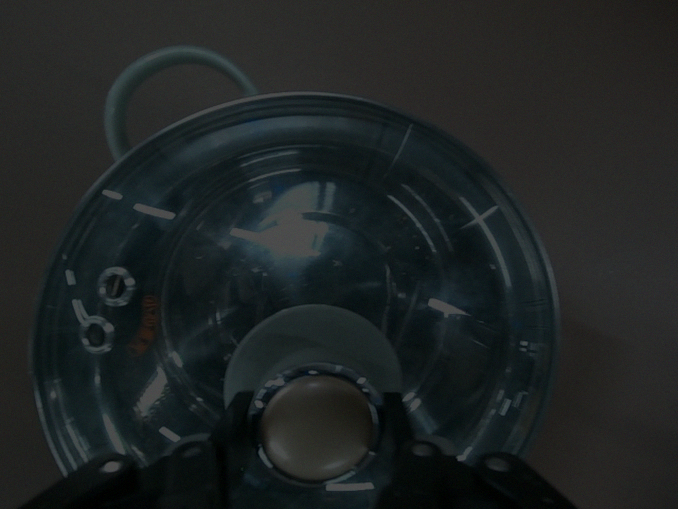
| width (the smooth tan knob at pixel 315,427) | 3.6 centimeters |
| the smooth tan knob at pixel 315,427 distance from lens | 13.5 centimeters |
